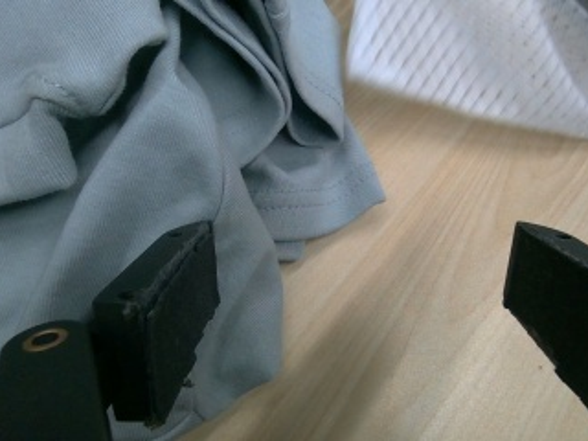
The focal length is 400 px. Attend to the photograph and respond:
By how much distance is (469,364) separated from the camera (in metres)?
0.131

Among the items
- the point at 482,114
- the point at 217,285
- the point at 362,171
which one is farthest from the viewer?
the point at 482,114

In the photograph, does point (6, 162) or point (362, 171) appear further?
point (362, 171)

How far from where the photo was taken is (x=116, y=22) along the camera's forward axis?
0.317 feet

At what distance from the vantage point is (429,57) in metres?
0.164

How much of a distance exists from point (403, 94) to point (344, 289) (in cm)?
9.1

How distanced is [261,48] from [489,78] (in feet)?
0.357

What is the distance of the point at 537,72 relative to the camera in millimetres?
166

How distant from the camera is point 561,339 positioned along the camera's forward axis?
74 mm

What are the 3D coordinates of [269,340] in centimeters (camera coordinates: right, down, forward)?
(-0.6, 3.1, 10.3)

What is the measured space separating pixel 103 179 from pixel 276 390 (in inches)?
3.15

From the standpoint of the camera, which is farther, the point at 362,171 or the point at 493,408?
the point at 362,171

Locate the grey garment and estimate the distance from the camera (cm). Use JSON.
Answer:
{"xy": [76, 138], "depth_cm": 10.4}

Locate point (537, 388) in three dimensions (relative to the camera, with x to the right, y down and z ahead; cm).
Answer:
(8.3, 5.8, 12.9)

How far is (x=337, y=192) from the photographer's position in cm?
14.9

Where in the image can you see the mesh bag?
(526, 63)

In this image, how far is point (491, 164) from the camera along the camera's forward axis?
0.555 ft

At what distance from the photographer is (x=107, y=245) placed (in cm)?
8.8

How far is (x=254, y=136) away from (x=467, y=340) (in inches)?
3.94
